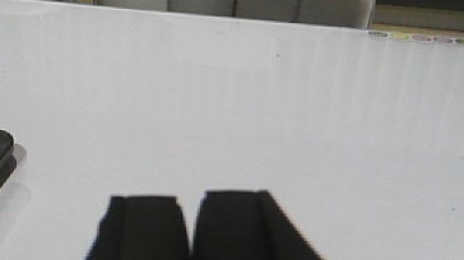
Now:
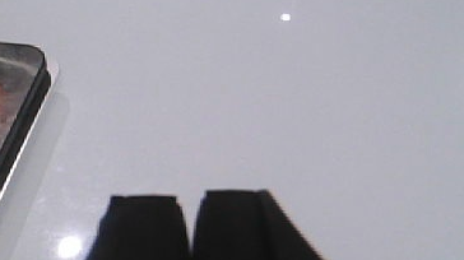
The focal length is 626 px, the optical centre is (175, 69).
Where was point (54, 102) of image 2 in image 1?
[14, 191]
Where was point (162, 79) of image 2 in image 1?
[128, 178]
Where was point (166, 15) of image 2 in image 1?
[136, 127]
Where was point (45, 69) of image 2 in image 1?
[11, 152]
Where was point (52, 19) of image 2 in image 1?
[23, 123]
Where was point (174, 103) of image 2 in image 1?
hidden
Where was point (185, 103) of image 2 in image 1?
hidden
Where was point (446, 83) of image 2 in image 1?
[411, 198]
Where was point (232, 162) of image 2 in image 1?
hidden
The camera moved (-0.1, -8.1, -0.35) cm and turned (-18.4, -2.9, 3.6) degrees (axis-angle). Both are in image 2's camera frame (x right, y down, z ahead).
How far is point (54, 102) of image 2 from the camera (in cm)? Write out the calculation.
Match in image 1: (14, 191)
Lens distortion: small
Without the rotation = (14, 191) rotated by (18.4, 2.9, -3.6) degrees = (51, -3)
Shift in y = -3 − 102 = -105 px
Pixels from centre = -3 − 69 = -72 px
Depth = (focal length × move down − pixels from centre × move ahead) ÷ shift = (626 × (-8.1) − (-72) × (-0.35)) ÷ (-105) = (-5070.6 − 25.2) ÷ (-105) = -5095.8 ÷ (-105) = 48.5 cm
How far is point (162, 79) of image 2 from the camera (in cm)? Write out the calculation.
Match in image 1: (128, 178)
Lens distortion: small
Without the rotation = (128, 178) rotated by (18.4, 2.9, -3.6) degrees = (161, -23)
Shift in y = -23 − 79 = -102 px
Pixels from centre = -23 − 69 = -92 px
Depth = (focal length × move down − pixels from centre × move ahead) ÷ shift = (626 × (-8.1) − (-92) × (-0.35)) ÷ (-102) = (-5070.6 − 32.2) ÷ (-102) = -5102.8 ÷ (-102) = 50.0 cm
